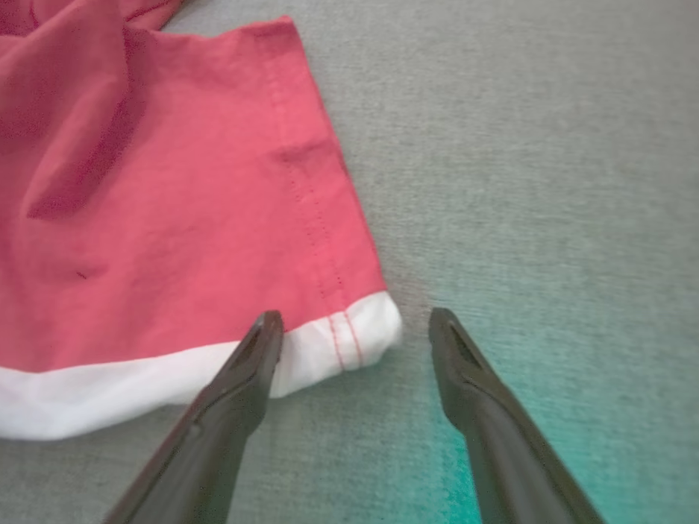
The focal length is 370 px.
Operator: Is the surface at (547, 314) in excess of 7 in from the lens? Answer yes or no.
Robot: No.
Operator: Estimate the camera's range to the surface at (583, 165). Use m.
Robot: About 0.130 m from the camera.
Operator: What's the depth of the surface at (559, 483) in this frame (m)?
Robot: Around 0.054 m.
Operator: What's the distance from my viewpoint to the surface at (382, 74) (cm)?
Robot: I'd say 16.0 cm.
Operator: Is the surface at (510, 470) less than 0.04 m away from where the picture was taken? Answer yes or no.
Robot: No.
